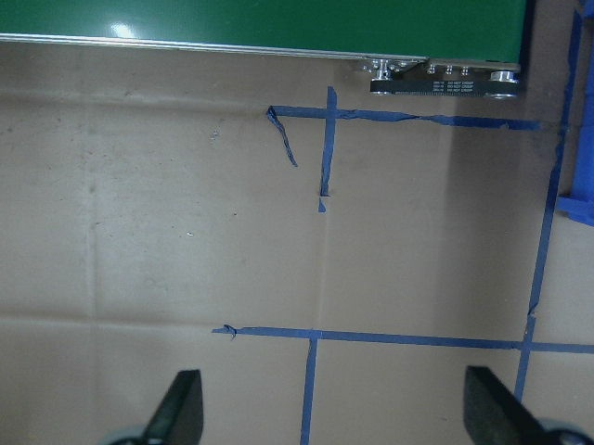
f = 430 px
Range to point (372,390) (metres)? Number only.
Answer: 0.494
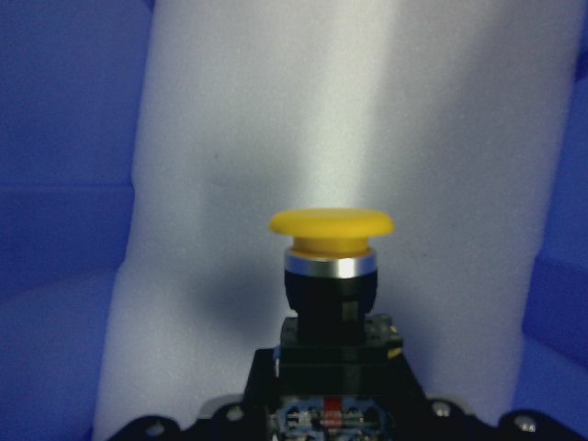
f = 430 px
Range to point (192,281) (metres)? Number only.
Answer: 0.182
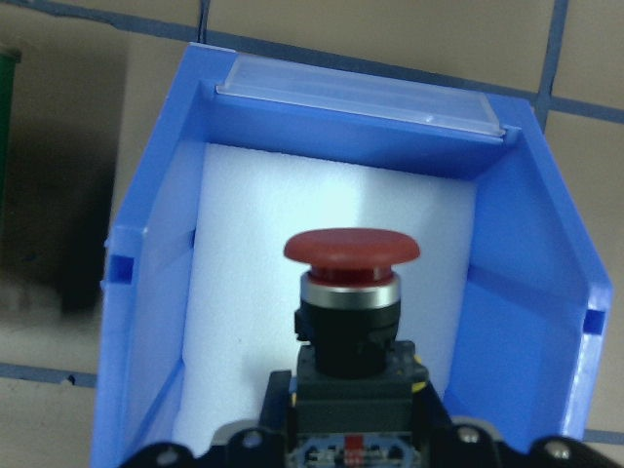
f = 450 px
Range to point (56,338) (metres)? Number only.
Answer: 0.307
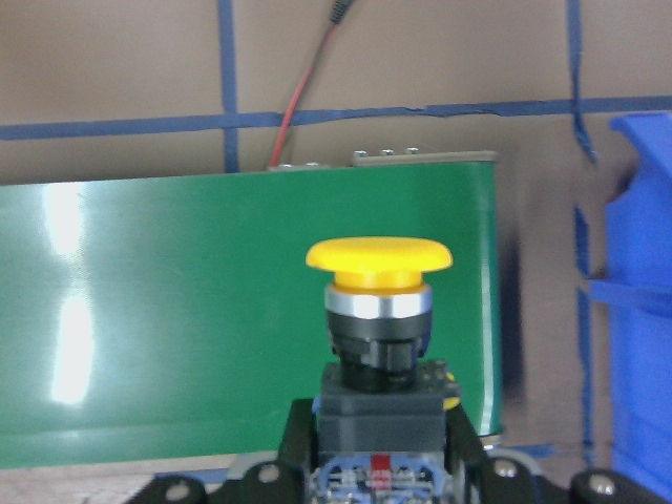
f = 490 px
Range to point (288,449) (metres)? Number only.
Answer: 0.124
